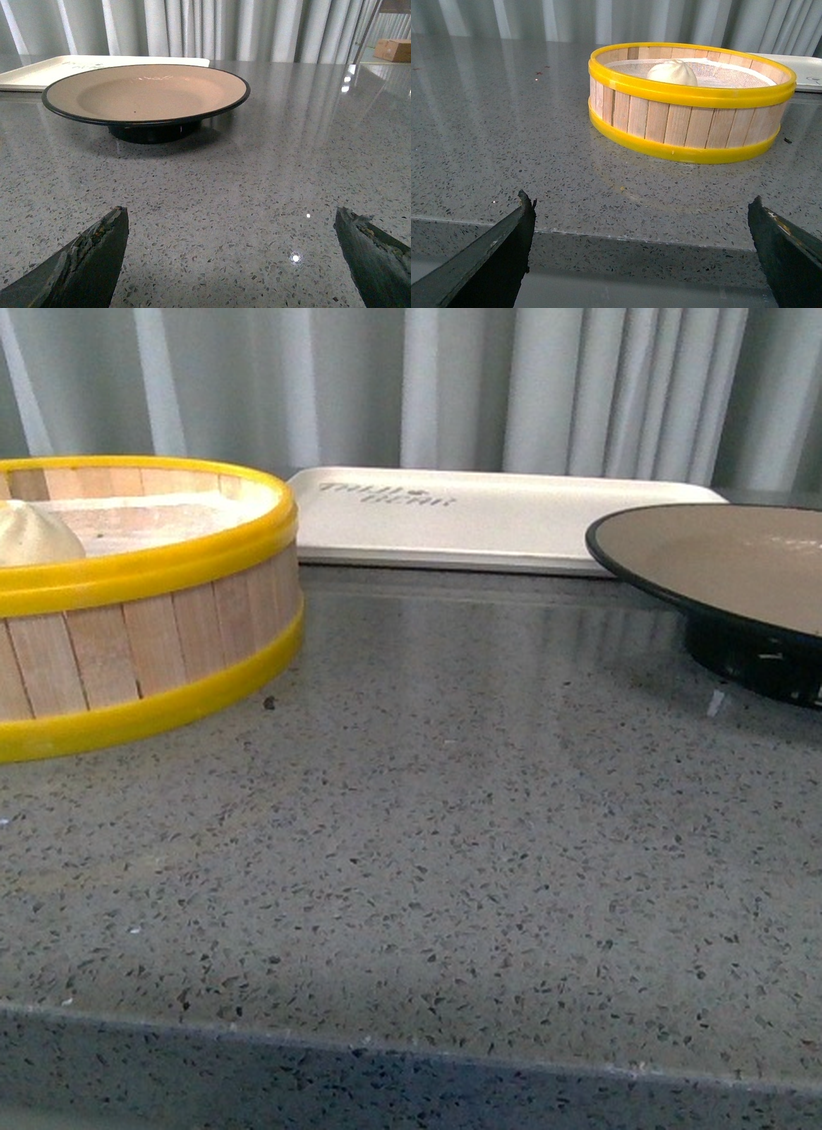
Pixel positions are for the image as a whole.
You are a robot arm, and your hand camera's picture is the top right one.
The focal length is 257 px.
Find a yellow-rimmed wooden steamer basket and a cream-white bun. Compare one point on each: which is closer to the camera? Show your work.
Yellow-rimmed wooden steamer basket: pixel (687, 122), depth ≈ 21.0 cm
Cream-white bun: pixel (672, 71), depth ≈ 27.1 cm
Comparison: 21.0 < 27.1
Closer: yellow-rimmed wooden steamer basket
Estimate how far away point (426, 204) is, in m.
0.175
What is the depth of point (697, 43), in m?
0.732
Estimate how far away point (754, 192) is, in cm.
20.0
